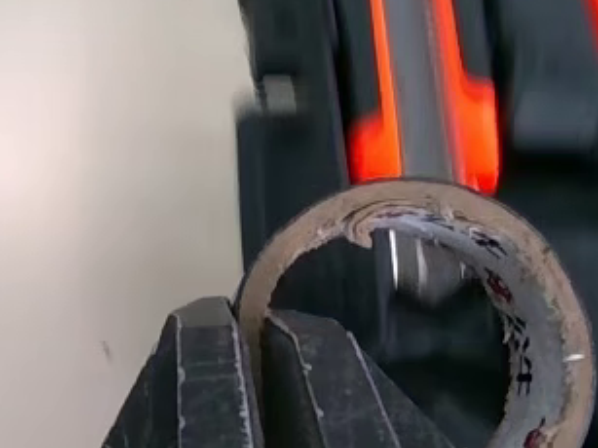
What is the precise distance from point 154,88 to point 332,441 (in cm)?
12.1

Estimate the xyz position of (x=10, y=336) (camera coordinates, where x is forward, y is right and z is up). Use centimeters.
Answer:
(14.7, -5.6, -2.2)

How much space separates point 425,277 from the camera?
136 millimetres

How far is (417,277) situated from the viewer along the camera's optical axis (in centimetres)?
13.6

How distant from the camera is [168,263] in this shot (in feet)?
0.515

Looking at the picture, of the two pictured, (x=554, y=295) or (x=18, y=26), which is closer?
(x=554, y=295)

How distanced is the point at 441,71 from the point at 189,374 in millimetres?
98

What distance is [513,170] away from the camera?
157 mm

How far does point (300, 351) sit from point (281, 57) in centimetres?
8.1

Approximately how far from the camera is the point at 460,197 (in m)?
0.105

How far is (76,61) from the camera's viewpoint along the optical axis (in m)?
0.172

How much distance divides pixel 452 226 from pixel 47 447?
85 millimetres

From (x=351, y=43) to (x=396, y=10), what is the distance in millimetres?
12

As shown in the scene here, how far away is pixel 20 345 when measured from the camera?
14.6 centimetres

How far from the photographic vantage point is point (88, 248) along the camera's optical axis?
0.156 metres

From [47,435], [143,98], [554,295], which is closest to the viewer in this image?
[554,295]

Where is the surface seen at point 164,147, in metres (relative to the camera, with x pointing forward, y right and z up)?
(0.167, -0.029, 0.016)

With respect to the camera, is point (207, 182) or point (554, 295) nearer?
point (554, 295)

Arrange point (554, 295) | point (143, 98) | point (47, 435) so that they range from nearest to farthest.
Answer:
point (554, 295)
point (47, 435)
point (143, 98)

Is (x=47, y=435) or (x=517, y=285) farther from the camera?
(x=47, y=435)

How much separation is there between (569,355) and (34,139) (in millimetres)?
114

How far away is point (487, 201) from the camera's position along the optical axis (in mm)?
106

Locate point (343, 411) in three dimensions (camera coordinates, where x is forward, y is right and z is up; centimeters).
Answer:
(7.0, 0.4, -1.7)
